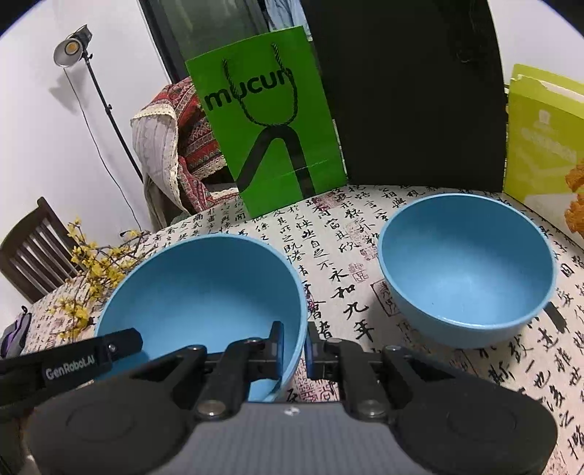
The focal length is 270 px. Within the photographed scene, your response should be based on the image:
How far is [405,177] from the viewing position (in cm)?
38.1

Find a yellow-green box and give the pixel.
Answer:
[540,138]

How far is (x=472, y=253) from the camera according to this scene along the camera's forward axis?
228 mm

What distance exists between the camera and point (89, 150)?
1.231 metres

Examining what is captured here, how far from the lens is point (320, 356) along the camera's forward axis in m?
0.099

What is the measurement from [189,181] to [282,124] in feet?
1.675

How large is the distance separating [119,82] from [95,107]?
0.212 metres

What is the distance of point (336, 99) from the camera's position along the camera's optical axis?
336mm

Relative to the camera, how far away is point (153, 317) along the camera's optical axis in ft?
0.619

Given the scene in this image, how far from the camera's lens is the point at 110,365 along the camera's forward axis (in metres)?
0.134

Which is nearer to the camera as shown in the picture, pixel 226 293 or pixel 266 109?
pixel 226 293

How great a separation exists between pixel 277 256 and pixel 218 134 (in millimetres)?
276

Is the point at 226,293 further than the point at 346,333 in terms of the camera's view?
No

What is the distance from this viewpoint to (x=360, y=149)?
383 mm

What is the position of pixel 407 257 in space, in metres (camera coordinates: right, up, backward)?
(0.106, 0.005, -0.236)

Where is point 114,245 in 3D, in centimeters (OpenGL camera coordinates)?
(-104.9, 10.8, -135.1)

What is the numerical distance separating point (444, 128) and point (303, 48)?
22.4 cm

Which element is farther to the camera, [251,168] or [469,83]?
[251,168]
